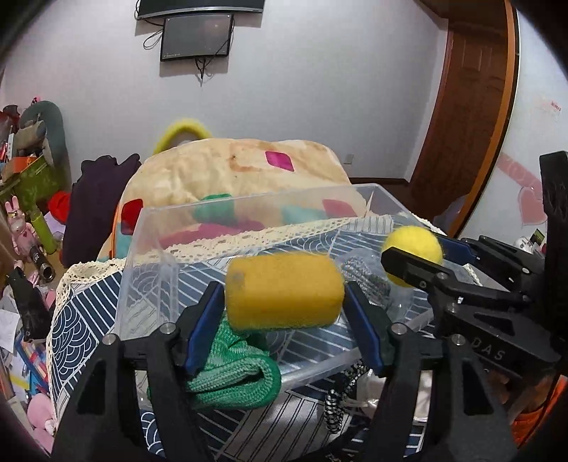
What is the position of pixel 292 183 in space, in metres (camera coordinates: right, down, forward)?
(0.022, -0.122, 0.570)

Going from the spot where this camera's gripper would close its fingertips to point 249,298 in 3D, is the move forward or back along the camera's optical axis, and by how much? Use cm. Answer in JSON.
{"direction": "back", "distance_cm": 3.6}

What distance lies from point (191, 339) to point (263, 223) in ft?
0.548

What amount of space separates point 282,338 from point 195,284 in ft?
0.333

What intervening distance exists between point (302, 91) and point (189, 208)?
1.418 meters

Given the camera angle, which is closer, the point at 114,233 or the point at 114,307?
the point at 114,307

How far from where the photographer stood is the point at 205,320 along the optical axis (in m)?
0.081

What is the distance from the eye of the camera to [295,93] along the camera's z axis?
1.248 metres

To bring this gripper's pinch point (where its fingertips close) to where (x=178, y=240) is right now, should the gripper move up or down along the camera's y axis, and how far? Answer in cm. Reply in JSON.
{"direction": "up", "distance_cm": 2.4}

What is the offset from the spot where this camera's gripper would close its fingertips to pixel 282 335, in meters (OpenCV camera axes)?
(-0.002, 0.053, 0.037)

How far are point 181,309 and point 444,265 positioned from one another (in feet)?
0.795

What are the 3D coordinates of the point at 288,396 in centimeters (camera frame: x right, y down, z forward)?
(0.3, 12.4, 12.8)

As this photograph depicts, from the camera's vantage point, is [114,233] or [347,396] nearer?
[347,396]

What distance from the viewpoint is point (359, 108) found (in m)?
1.454

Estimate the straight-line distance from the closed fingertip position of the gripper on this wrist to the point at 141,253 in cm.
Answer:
11.3

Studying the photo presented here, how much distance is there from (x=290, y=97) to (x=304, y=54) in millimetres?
325

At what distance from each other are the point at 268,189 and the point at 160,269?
38.1 cm

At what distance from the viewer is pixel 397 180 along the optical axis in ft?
6.977

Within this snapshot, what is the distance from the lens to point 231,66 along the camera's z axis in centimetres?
100.6

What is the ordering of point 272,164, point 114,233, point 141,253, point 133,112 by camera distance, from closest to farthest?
point 141,253, point 114,233, point 272,164, point 133,112

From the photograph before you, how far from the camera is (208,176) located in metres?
0.523

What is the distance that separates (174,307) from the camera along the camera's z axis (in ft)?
0.576

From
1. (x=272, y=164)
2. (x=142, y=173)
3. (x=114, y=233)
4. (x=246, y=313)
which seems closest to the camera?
(x=246, y=313)

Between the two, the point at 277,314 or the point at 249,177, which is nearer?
the point at 277,314

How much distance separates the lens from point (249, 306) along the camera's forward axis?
0.095 m

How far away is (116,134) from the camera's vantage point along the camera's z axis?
983 mm

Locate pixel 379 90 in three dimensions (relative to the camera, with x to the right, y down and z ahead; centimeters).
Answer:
(76.4, -112.4, 137.5)
